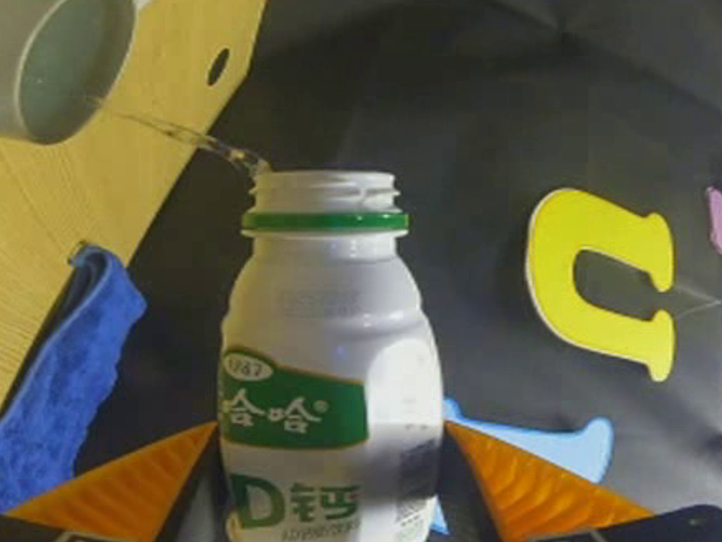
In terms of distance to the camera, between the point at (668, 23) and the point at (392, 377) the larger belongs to the point at (668, 23).
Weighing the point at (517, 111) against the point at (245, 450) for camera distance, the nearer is the point at (245, 450).
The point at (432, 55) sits 72.3 cm from the camera.
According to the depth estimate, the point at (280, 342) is 11.5 cm from the camera.
